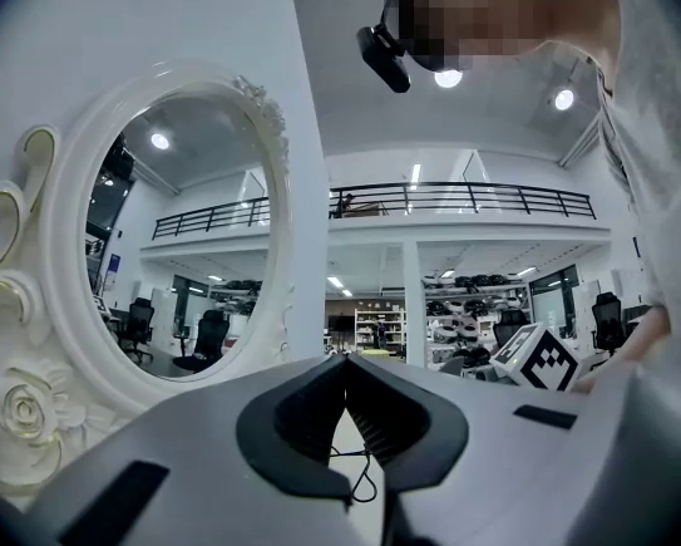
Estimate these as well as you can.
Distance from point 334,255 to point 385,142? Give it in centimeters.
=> 285.0
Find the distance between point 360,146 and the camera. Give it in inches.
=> 150.3
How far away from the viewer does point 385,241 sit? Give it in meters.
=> 3.060
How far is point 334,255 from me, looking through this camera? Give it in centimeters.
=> 364.0
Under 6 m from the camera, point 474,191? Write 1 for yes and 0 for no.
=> 1
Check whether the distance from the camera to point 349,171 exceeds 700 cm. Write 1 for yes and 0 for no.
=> 0
